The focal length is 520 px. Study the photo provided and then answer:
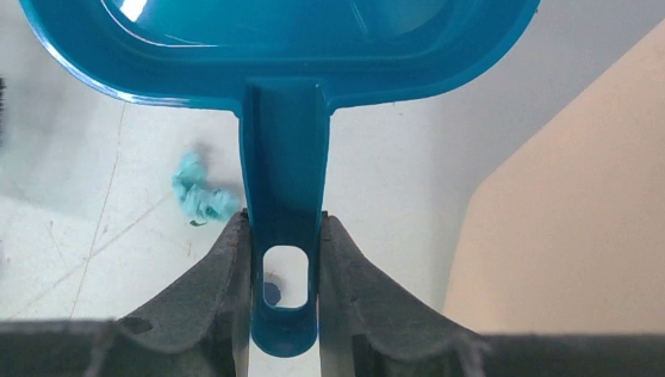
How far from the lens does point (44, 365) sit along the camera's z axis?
0.032 m

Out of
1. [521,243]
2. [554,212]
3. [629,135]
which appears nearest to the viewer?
[629,135]

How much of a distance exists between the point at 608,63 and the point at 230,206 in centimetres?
31.8

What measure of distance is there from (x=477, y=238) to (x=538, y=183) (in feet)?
0.263

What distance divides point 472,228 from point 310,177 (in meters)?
0.241

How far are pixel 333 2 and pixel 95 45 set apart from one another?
5.9 centimetres

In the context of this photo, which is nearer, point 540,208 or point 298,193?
point 298,193

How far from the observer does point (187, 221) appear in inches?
14.08

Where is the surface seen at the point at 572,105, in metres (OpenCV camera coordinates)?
(0.113, -0.039, 0.250)

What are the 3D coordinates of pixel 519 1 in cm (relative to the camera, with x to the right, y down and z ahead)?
(4.1, -4.1, 11.4)

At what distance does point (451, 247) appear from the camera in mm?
371

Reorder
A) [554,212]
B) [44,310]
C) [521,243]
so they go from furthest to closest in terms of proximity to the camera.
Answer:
[44,310] > [521,243] > [554,212]

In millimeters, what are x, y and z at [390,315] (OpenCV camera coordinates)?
(9, 20, 84)

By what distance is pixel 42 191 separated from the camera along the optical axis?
352 mm

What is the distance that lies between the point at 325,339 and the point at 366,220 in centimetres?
25.3

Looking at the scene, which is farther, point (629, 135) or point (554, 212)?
point (554, 212)

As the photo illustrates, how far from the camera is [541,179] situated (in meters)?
0.255

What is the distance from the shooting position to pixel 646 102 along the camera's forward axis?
0.181 meters

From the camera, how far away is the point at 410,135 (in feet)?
1.276

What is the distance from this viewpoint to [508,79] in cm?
40.9

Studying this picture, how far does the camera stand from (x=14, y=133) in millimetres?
360

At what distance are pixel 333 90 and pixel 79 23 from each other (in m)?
0.062

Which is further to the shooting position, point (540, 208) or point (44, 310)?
point (44, 310)
